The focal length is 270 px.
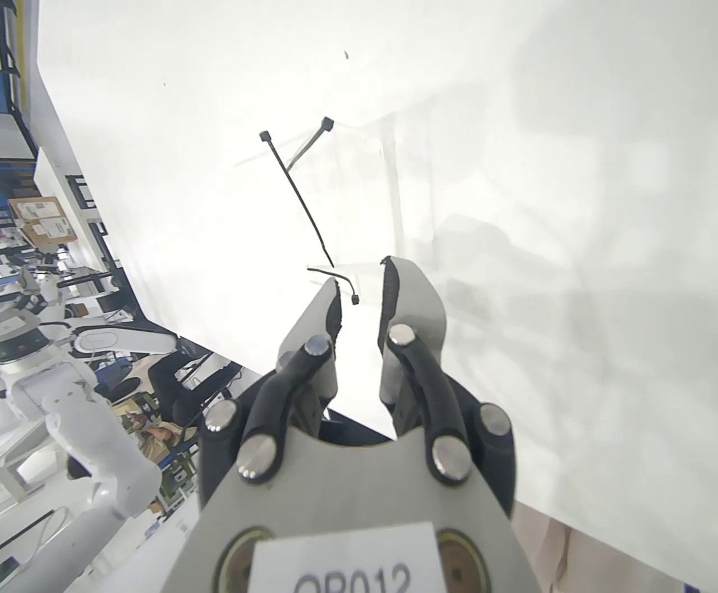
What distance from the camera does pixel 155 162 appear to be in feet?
1.093

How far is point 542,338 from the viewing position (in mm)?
137

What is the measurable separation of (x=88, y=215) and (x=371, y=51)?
1774mm

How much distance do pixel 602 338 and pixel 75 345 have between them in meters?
2.203

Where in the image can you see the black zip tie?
(295,191)

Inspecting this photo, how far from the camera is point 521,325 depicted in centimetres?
14.0

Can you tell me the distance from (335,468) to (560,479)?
178 mm

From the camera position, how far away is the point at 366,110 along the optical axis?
5.94 inches

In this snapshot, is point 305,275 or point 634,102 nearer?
point 634,102

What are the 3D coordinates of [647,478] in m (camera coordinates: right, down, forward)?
(0.147, 0.101, 0.129)

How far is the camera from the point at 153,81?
26.7 cm

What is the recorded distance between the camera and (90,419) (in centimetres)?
50.0

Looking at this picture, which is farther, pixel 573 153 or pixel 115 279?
pixel 115 279

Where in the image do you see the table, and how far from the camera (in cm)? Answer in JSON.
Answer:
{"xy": [167, 167], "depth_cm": 31.9}

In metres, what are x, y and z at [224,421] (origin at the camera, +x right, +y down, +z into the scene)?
(-0.036, 0.036, 0.065)

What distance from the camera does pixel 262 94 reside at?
192 mm

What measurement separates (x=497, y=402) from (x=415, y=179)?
0.490 ft

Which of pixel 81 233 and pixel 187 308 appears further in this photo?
pixel 81 233

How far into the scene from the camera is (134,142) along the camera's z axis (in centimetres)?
34.9
